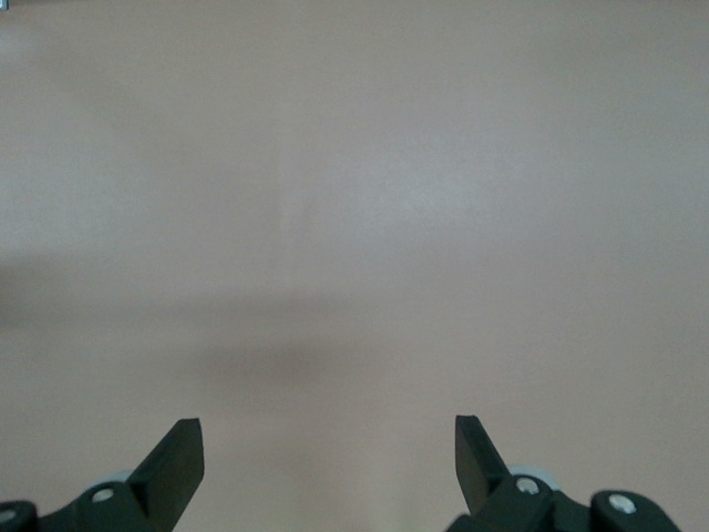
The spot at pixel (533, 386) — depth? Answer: 27.6 inches
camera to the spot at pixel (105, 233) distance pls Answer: 26.7 inches
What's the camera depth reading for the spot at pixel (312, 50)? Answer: 25.6 inches
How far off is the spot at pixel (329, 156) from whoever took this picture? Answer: 26.2 inches
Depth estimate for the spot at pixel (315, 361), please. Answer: 27.5 inches
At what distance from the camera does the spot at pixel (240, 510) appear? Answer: 28.5 inches
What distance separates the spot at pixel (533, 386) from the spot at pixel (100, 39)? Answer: 34.4 inches
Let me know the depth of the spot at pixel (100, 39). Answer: 25.6 inches
